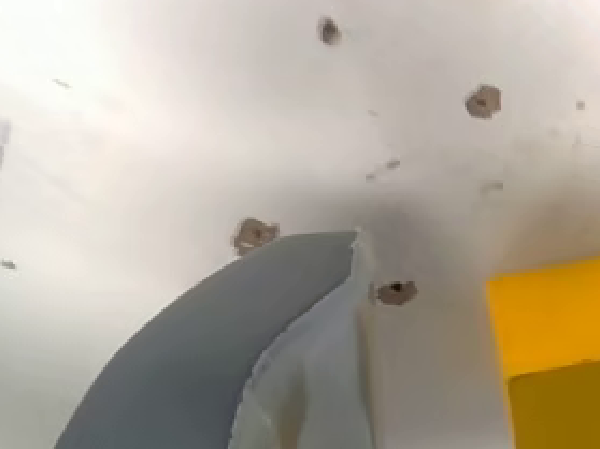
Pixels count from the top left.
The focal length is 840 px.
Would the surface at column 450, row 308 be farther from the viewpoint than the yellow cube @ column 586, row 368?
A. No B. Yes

B.

